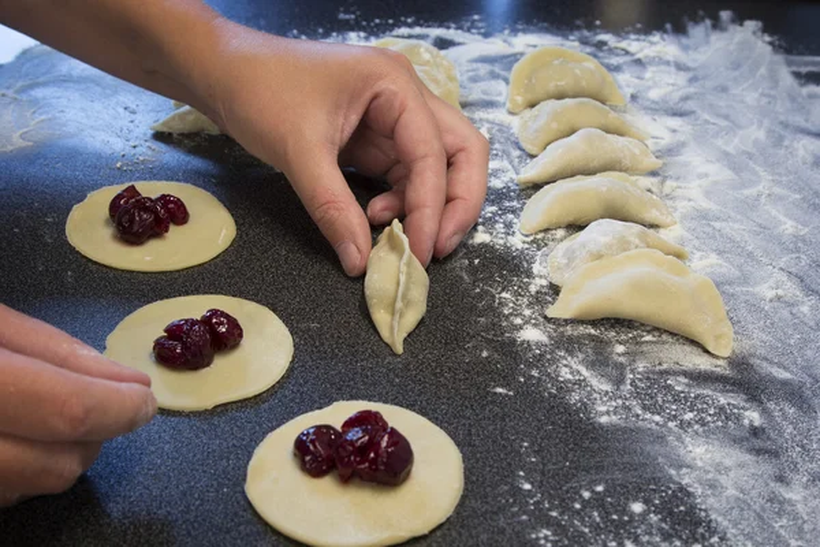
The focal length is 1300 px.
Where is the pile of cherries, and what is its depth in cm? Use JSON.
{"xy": [356, 450], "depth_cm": 47.5}
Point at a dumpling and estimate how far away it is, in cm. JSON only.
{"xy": [648, 297], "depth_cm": 56.7}
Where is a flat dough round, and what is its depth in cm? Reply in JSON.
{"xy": [226, 365], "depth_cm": 52.8}
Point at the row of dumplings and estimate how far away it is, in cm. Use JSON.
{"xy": [603, 204], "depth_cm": 64.1}
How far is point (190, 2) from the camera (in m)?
0.611
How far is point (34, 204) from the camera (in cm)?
62.6
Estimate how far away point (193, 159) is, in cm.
67.7
